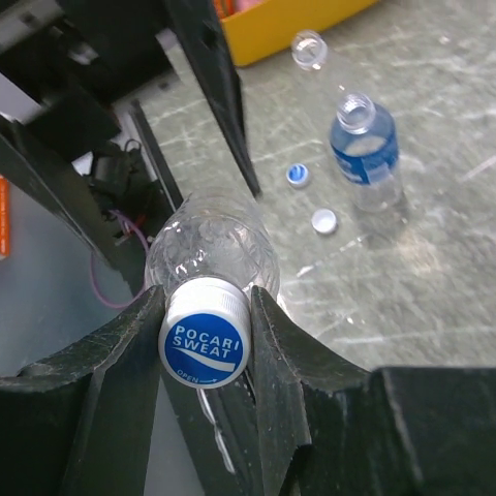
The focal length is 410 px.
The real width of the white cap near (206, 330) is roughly 2.7 cm.
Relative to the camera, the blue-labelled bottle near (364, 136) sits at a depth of 37.7 cm.
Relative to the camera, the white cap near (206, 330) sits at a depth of 12.5 cm.
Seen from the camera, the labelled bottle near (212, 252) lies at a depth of 16.3 cm.
